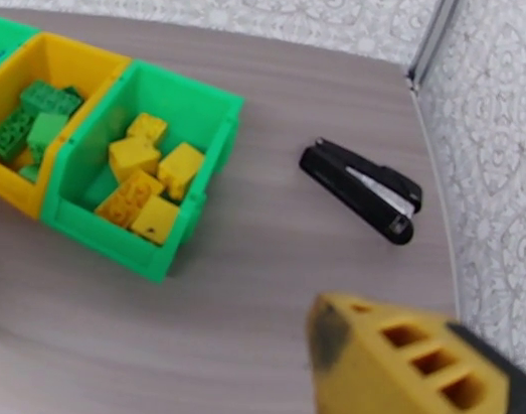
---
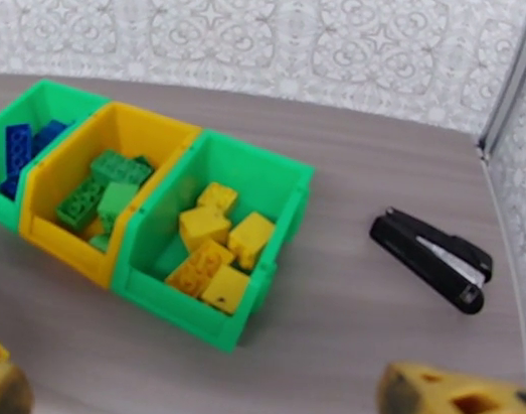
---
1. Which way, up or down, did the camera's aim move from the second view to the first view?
Down
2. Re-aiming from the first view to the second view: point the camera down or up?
Up
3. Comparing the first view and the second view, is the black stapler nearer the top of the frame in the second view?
No
